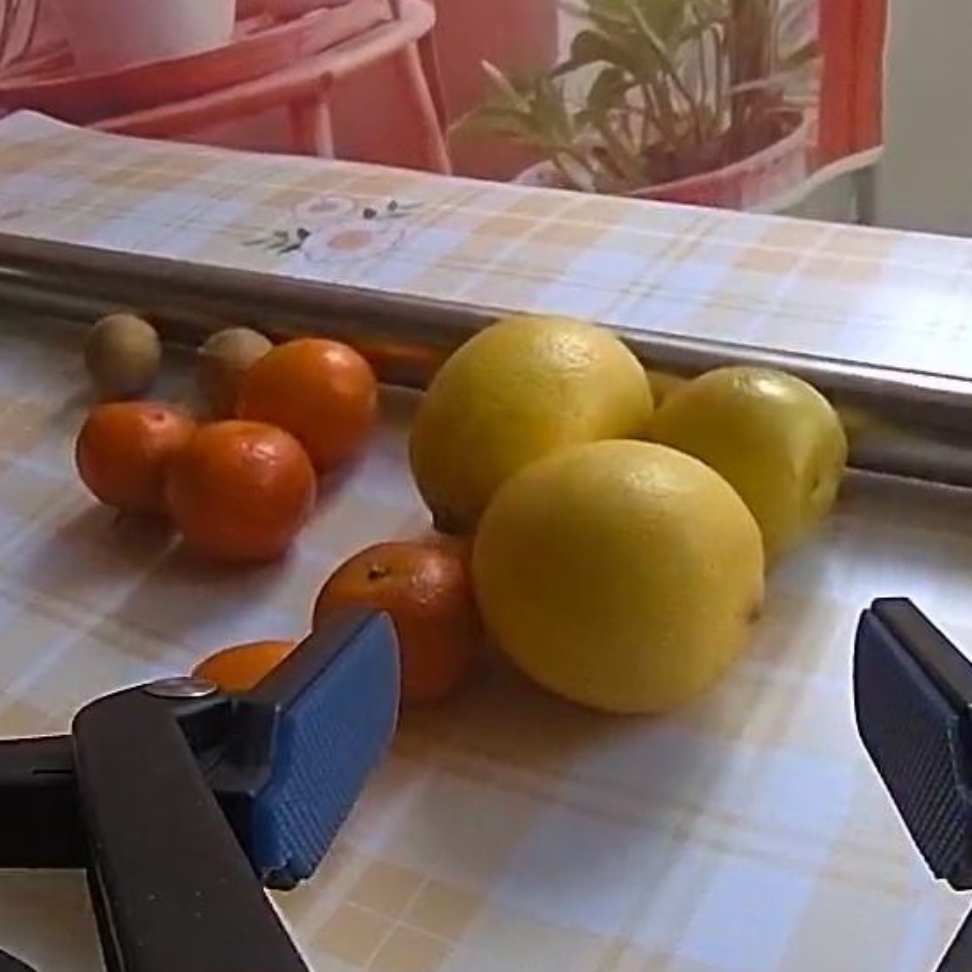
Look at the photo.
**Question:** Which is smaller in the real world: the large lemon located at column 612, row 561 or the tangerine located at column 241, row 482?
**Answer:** the tangerine

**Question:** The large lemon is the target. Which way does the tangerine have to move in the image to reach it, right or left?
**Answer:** right

